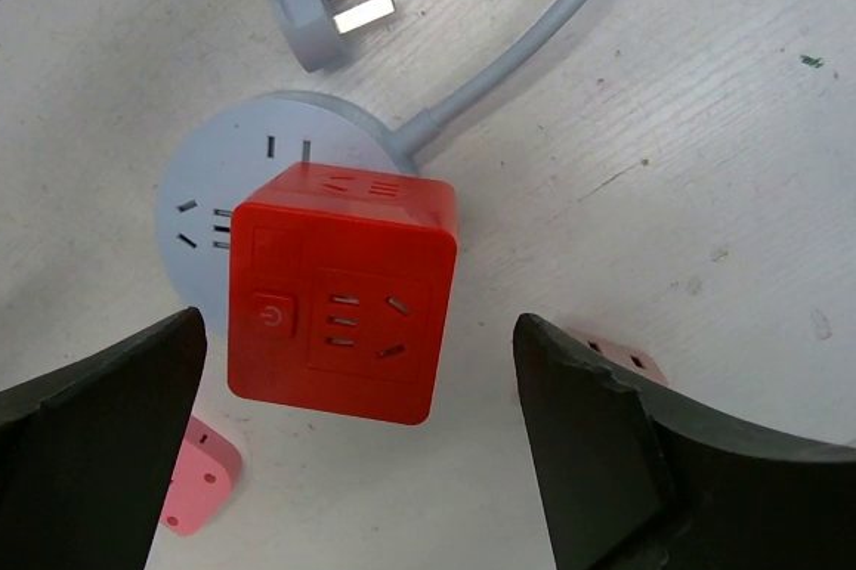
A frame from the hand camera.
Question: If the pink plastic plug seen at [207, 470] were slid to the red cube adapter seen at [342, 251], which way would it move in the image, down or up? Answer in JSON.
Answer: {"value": "up"}

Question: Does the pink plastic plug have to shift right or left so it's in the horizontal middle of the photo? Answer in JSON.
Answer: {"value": "right"}

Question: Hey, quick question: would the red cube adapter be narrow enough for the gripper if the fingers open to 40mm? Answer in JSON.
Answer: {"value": false}

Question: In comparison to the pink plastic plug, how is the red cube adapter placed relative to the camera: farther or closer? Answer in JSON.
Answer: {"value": "closer"}

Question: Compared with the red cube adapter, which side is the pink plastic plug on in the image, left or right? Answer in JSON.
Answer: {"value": "left"}

